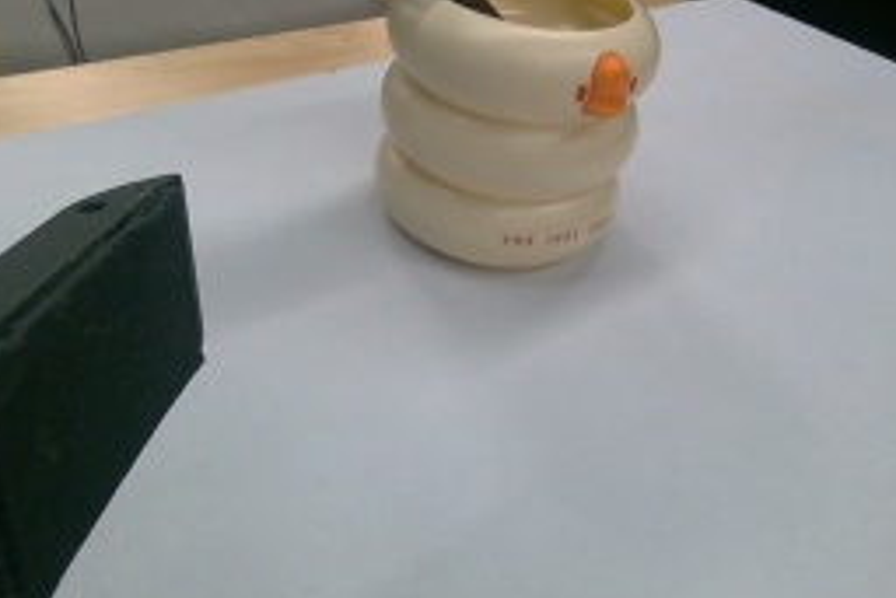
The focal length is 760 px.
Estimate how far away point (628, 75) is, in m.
0.255
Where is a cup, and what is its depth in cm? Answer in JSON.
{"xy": [512, 89], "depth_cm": 25.3}
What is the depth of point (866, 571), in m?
0.213
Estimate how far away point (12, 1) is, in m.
1.479
